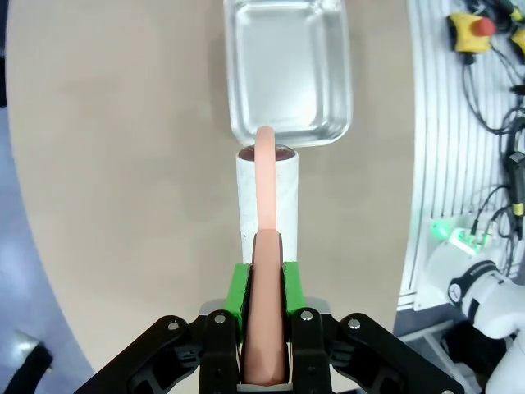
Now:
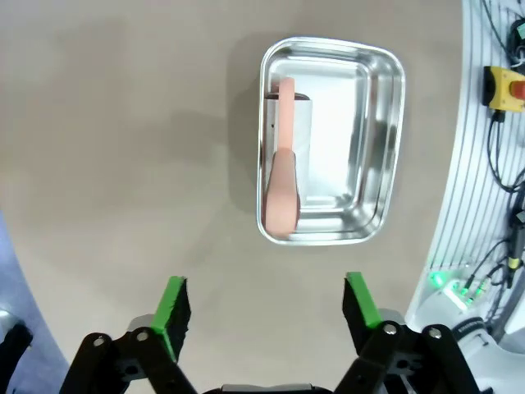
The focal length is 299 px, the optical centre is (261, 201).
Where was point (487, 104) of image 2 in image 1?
[454, 49]
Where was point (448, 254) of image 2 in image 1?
[446, 203]
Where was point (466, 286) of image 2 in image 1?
[472, 233]
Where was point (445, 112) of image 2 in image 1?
[396, 39]
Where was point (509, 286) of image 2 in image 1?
[519, 238]
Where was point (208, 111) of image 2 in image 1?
[190, 58]
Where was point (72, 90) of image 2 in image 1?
[81, 58]
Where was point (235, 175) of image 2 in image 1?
[217, 108]
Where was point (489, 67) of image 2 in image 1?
[449, 15]
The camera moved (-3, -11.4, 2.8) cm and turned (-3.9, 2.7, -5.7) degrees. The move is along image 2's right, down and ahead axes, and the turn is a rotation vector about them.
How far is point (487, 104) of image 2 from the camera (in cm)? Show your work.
Match in image 1: (454, 49)
Lens distortion: too large to triangulate
Depth by eye: about 42.4 cm
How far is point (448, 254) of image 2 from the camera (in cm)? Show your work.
Match in image 1: (446, 203)
Lens distortion: too large to triangulate
Depth by eye: about 56.0 cm
